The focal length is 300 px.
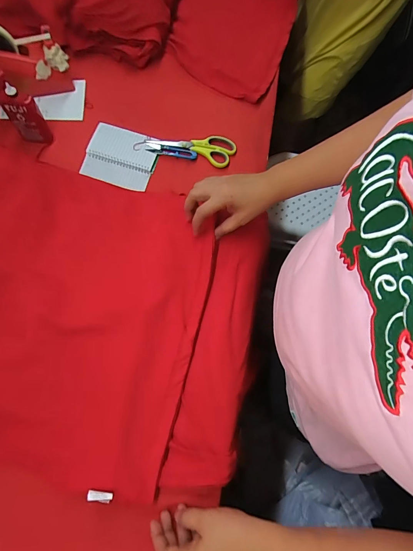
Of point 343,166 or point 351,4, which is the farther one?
point 351,4

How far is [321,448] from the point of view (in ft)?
1.502

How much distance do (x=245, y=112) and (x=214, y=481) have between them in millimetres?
732

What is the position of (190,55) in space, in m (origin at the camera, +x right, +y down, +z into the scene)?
(-0.036, -0.509, 0.684)

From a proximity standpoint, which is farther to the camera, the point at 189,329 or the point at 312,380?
the point at 189,329

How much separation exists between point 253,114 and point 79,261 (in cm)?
50.9

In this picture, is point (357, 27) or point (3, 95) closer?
point (3, 95)

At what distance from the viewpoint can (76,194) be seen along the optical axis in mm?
558

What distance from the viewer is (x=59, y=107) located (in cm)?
62.8

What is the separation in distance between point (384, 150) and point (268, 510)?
3.041ft

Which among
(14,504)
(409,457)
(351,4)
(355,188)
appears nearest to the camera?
(409,457)

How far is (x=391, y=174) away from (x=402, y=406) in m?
0.161

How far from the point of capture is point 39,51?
563mm

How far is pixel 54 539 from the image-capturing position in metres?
0.418

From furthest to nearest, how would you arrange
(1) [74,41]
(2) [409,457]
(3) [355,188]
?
(1) [74,41]
(3) [355,188]
(2) [409,457]

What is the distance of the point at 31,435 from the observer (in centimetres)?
44.6

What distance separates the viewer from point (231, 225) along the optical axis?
19.71 inches

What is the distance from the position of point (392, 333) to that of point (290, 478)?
0.862m

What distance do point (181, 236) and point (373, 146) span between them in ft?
1.130

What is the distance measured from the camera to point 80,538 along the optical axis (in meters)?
0.421

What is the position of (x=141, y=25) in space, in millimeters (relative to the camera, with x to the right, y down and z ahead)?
(-140, -540, 640)

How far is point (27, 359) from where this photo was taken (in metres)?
0.458

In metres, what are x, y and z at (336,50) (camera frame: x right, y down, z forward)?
(0.380, -0.658, 0.865)
